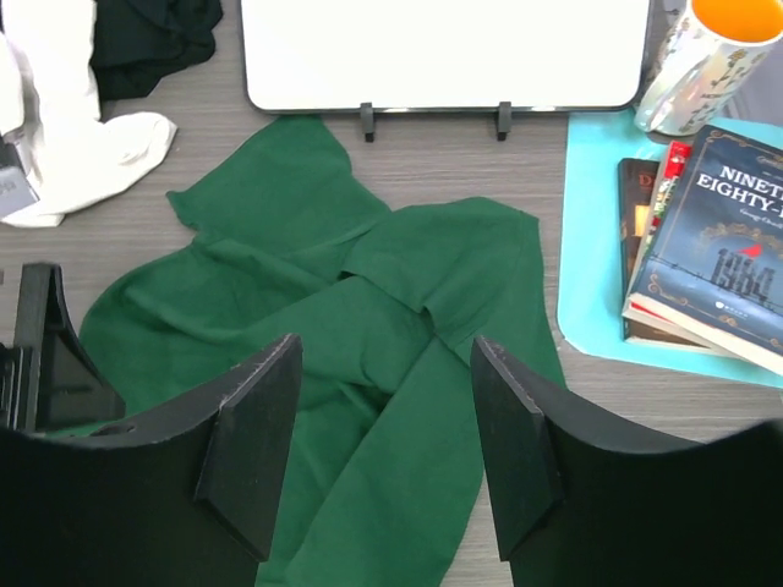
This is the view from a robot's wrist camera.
Prompt: Provide the 3D position vector of the book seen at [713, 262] in the camera's frame, axes x right, y up, z forward, in mm.
Response: (273, 26, 404)

